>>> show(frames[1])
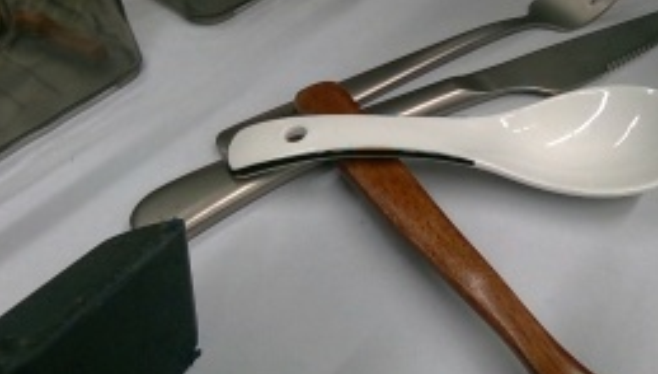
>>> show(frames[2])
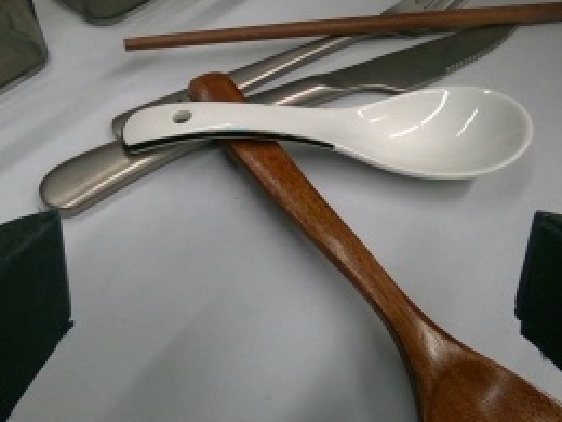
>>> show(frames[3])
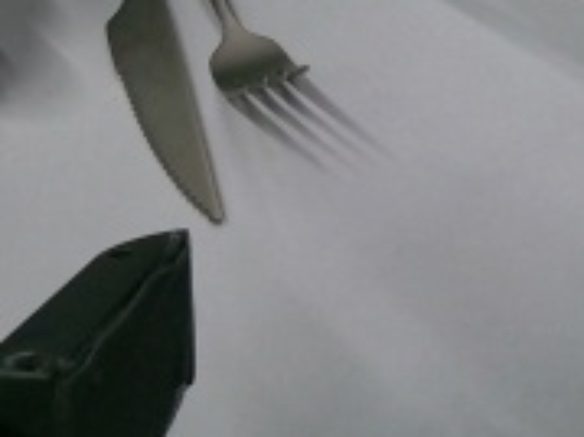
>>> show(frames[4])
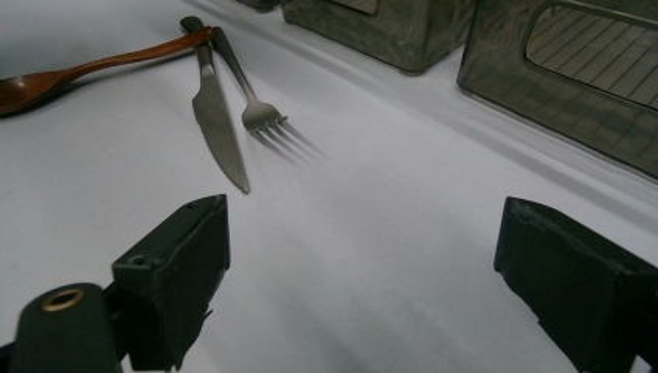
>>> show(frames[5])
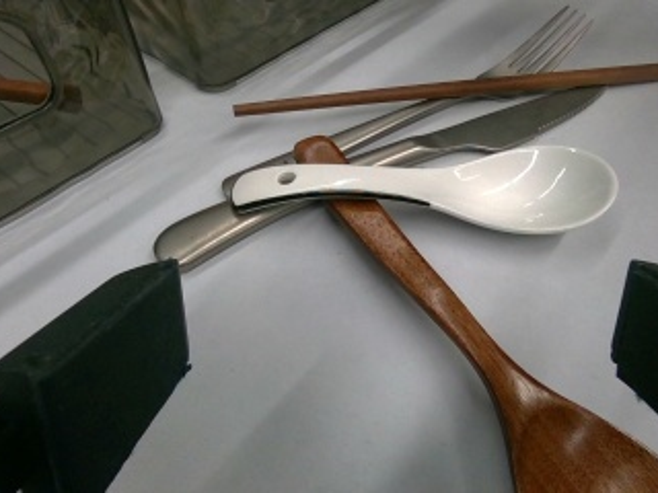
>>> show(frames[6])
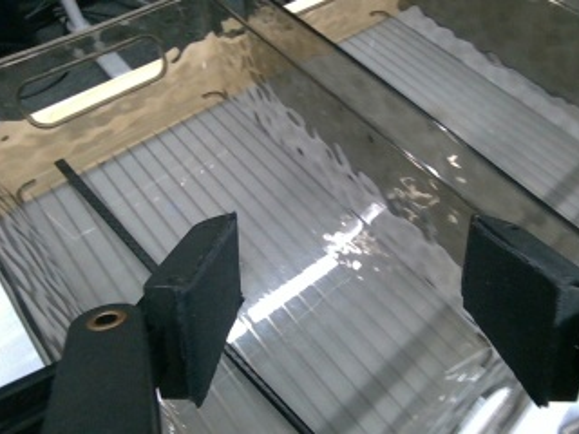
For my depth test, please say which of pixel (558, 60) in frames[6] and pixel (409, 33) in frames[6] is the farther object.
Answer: Pixel (409, 33) in frames[6]
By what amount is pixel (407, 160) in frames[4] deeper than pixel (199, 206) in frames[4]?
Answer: About 3.8 inches
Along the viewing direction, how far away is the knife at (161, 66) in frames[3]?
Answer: About 8.7 inches
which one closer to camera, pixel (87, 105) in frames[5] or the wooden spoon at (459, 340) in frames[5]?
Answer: The wooden spoon at (459, 340) in frames[5]
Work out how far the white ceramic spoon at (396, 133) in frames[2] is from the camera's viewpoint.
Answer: About 6.4 inches
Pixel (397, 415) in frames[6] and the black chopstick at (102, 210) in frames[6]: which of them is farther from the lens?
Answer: The black chopstick at (102, 210) in frames[6]
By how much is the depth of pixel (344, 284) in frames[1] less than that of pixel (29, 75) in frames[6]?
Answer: 2.7 inches
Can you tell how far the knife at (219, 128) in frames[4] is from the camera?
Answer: About 8.2 inches
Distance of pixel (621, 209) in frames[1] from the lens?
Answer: About 6.0 inches
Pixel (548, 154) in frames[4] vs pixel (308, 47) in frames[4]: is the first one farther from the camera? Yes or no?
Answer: No
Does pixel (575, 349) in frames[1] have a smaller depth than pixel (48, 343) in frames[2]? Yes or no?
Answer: No
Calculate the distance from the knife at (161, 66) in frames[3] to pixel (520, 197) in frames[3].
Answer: About 4.6 inches
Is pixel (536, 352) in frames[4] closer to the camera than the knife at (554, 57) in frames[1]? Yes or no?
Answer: Yes
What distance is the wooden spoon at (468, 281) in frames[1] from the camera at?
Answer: About 5.0 inches
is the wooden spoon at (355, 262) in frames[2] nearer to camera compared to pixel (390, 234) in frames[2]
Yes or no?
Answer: Yes
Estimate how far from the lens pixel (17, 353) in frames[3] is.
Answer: About 2.6 inches
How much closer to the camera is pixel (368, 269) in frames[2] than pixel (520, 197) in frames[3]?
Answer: 1.7 inches
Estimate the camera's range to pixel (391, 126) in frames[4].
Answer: About 7.8 inches
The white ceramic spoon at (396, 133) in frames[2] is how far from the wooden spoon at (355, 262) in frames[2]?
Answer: About 2.2 inches
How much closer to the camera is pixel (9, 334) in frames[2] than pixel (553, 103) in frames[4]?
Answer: 4.2 inches
